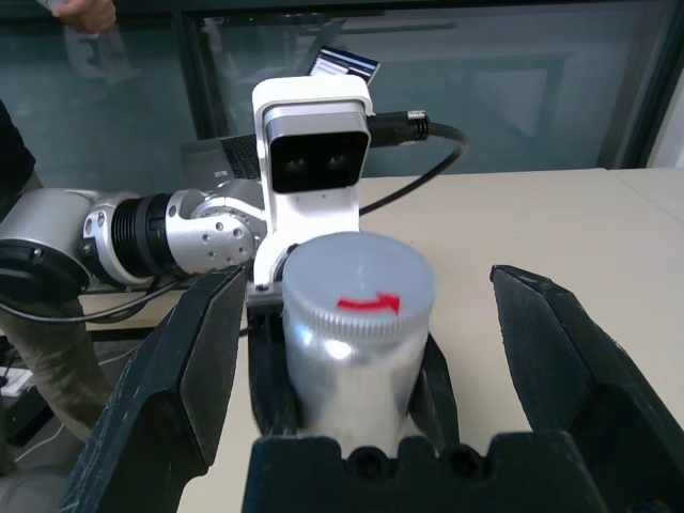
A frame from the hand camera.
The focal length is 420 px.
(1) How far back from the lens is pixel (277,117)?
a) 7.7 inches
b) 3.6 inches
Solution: a) 7.7 inches
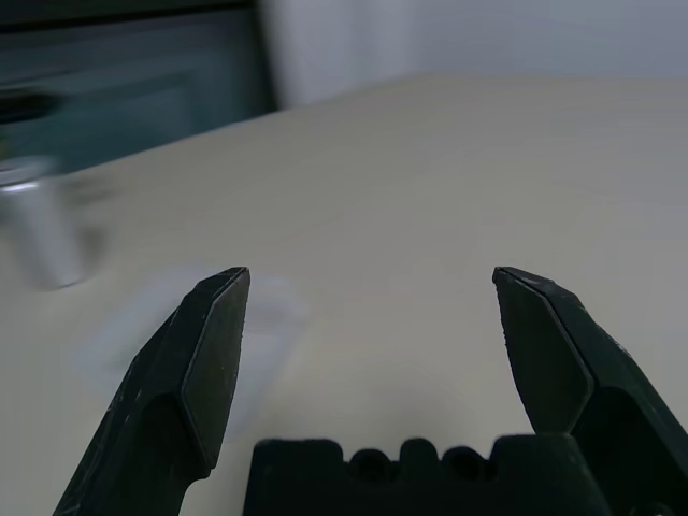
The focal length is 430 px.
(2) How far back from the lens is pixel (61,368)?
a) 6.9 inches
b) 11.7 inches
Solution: b) 11.7 inches
